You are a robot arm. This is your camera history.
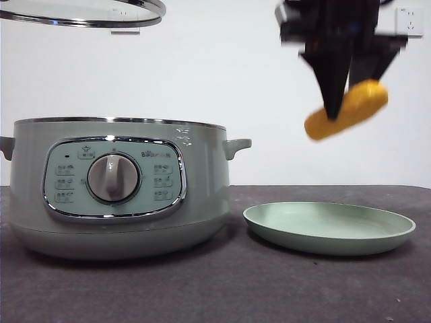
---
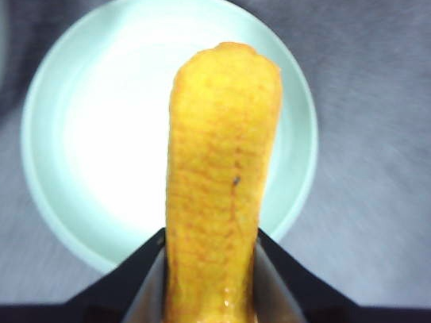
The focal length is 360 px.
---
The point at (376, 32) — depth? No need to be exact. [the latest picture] 28cm
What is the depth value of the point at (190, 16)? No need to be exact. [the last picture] 25cm
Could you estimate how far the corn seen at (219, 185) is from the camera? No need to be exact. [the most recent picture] 10cm
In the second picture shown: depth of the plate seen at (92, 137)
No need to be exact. 26cm
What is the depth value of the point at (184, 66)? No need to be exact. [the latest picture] 11cm
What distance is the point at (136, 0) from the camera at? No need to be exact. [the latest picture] 23cm
